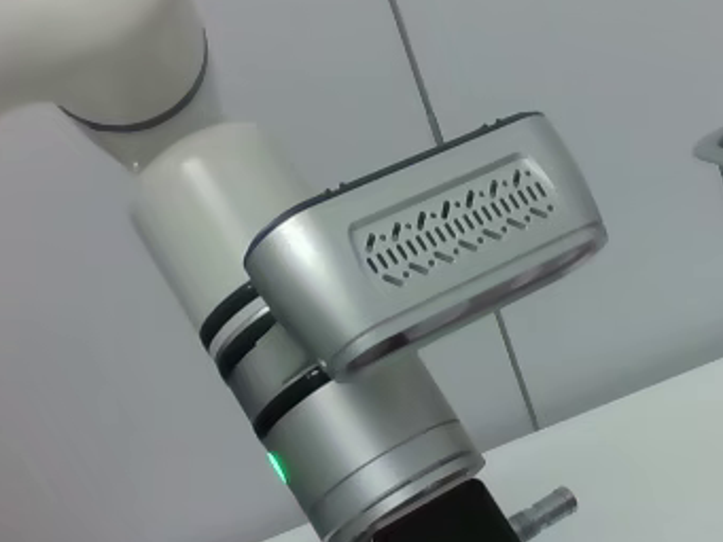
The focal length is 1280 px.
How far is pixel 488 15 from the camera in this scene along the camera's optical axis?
74.8 cm

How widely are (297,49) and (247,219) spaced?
34.6 centimetres

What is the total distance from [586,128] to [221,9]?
0.22m

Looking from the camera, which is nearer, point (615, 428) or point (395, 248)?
point (395, 248)

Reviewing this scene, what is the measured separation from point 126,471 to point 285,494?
9.5 centimetres

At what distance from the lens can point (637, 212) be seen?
782mm

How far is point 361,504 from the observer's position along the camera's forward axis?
36.5 cm

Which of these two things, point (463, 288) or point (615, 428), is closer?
point (463, 288)

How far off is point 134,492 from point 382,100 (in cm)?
27.5

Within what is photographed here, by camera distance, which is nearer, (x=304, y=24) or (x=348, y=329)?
(x=348, y=329)

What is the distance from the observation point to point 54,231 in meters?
0.74

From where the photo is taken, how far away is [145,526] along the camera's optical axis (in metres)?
0.78

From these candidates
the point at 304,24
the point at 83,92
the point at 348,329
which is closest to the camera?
the point at 348,329

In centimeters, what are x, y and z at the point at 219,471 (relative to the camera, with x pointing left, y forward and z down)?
(8.6, 77.5, 12.1)

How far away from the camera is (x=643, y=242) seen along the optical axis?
0.79 metres

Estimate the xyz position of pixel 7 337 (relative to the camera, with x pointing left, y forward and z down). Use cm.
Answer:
(20.1, 74.7, 3.9)

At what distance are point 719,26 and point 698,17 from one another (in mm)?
15

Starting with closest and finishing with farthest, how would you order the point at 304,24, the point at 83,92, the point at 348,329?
the point at 348,329 < the point at 83,92 < the point at 304,24

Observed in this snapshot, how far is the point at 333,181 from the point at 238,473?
186 mm

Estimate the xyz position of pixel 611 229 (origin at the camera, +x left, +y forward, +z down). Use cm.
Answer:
(-15.3, 78.2, -2.6)

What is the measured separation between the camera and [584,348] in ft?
2.60

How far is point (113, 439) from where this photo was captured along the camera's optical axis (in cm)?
76.4

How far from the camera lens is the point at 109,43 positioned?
0.42 metres
